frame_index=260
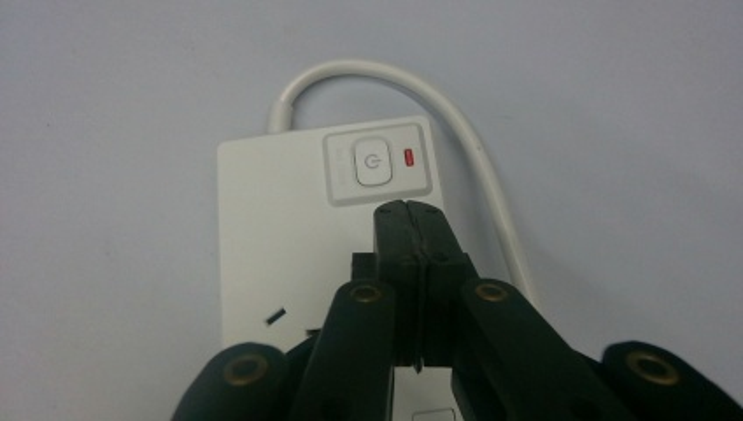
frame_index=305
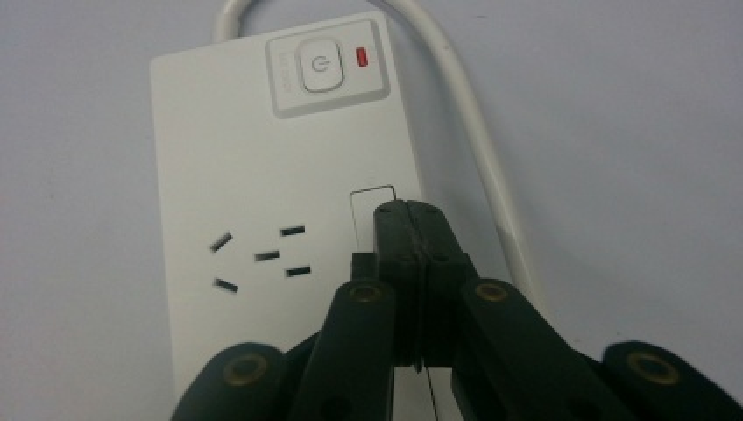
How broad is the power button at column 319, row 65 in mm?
About 13 millimeters

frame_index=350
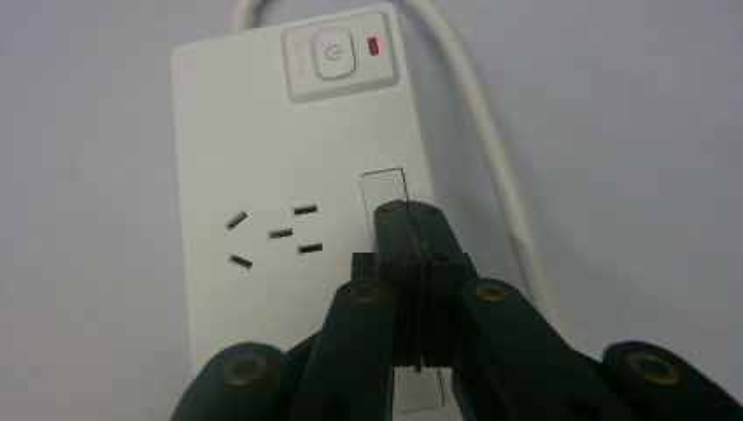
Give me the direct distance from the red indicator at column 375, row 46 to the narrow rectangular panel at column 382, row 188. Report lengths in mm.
About 49 millimeters

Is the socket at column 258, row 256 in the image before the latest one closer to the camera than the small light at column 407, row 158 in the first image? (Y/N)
Y

